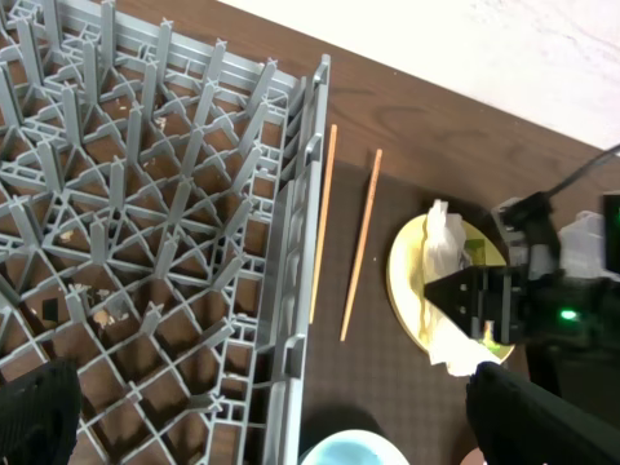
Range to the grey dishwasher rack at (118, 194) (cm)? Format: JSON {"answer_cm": 35.1}
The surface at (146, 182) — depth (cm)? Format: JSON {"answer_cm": 39.2}
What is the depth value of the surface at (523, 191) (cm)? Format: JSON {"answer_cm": 65.3}
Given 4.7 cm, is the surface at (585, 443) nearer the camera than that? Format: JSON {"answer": false}
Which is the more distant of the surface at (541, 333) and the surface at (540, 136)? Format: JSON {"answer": "surface at (540, 136)"}
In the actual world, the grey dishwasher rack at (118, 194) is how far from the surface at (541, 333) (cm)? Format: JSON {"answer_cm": 37.7}
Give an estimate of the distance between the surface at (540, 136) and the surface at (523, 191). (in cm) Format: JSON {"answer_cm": 14.4}
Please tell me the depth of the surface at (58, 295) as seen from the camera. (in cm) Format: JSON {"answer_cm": 33.2}
